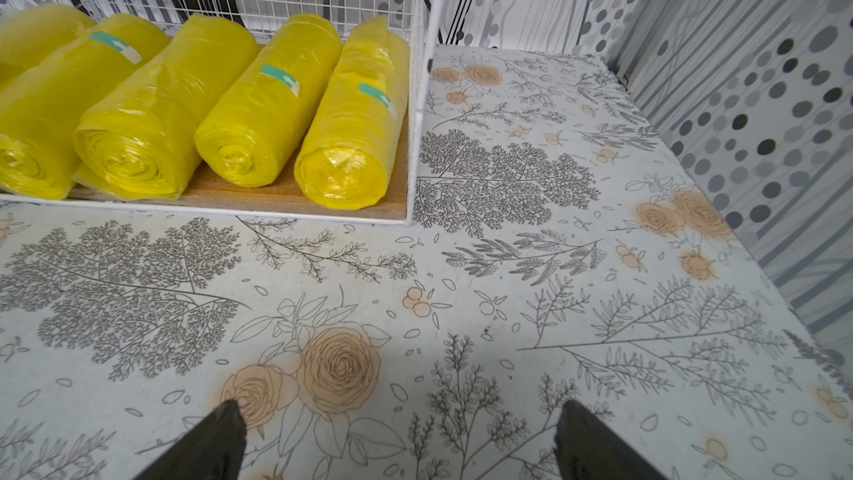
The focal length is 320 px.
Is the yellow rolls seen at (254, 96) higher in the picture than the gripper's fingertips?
yes
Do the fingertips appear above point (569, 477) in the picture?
yes
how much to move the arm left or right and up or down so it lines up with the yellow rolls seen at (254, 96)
3.3 inches left, 2.8 inches up
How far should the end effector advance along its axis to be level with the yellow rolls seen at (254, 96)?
5.2 inches
